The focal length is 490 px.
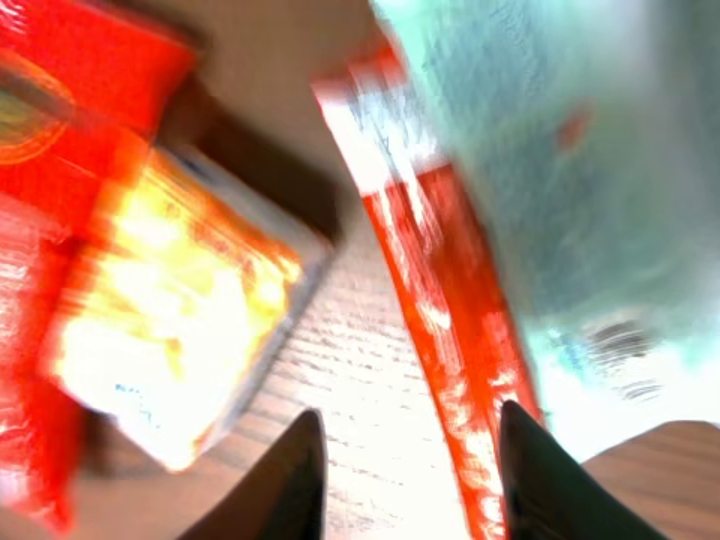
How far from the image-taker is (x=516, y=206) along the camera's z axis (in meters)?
0.10

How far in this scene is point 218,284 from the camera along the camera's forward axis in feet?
0.38

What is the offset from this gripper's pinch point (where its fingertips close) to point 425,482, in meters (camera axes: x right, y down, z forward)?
(0.013, 0.031, 0.055)

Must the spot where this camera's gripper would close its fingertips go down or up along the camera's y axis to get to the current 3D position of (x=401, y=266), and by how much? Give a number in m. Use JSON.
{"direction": "up", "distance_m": 0.035}

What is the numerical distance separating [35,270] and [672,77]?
15.2 cm

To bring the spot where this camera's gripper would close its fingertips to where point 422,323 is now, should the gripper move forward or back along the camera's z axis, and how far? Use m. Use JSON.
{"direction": "forward", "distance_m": 0.033}

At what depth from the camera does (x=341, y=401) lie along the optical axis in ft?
0.49

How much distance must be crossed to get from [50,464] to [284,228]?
4.23 inches

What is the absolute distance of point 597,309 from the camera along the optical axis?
0.349 feet

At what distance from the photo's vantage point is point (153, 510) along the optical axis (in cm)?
17.9

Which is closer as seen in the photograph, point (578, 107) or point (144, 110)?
point (578, 107)

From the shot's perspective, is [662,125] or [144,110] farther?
[144,110]

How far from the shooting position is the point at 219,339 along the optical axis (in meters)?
0.12

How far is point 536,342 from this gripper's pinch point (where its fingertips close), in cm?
4.5

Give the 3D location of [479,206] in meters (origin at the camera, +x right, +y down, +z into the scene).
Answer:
(0.028, -0.015, 0.113)

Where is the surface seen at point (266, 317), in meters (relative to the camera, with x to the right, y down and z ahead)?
(-0.022, 0.011, 0.119)

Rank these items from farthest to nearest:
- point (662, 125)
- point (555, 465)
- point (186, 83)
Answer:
point (186, 83), point (662, 125), point (555, 465)

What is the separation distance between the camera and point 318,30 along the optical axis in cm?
12.8

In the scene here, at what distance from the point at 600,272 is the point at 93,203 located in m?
0.12

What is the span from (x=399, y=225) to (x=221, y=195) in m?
0.04

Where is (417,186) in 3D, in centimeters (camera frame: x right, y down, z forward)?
(1.4, -2.0, 11.8)

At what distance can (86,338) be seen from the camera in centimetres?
13.2

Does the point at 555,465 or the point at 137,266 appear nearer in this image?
the point at 555,465

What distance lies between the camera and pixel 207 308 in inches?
4.65

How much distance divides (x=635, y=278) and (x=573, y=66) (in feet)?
0.15

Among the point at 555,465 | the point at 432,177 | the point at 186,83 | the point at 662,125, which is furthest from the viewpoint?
the point at 186,83

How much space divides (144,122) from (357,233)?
0.06 metres
